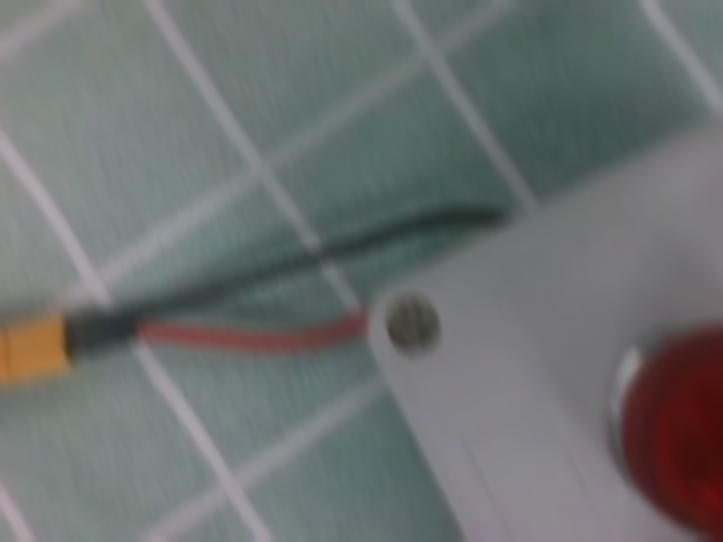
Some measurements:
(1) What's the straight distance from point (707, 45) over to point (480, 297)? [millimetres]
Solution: 91
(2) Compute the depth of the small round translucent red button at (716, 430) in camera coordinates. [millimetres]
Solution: 128
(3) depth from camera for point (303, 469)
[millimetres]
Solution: 221
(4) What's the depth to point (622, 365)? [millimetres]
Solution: 148
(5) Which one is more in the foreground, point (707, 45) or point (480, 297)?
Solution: point (480, 297)
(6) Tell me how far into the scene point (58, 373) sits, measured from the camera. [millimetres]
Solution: 229
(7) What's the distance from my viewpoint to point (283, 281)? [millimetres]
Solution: 223
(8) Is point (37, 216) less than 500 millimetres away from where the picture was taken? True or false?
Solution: True.
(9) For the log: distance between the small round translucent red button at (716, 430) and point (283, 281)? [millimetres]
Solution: 112
